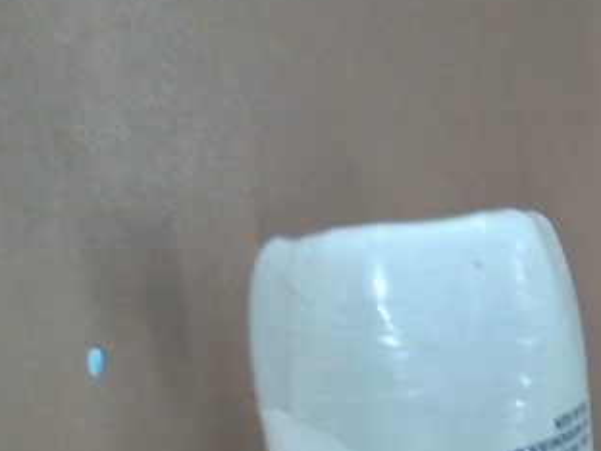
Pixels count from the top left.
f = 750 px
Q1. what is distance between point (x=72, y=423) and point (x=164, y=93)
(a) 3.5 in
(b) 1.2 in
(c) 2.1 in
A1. a

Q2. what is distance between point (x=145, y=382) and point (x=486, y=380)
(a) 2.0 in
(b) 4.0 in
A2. b

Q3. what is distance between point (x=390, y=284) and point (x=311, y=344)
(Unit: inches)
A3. 0.8 in.

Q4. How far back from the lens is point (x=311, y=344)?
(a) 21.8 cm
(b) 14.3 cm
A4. b

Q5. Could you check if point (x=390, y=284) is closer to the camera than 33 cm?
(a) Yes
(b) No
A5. a

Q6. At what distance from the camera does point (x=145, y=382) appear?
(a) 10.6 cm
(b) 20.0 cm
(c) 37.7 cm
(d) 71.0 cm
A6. b

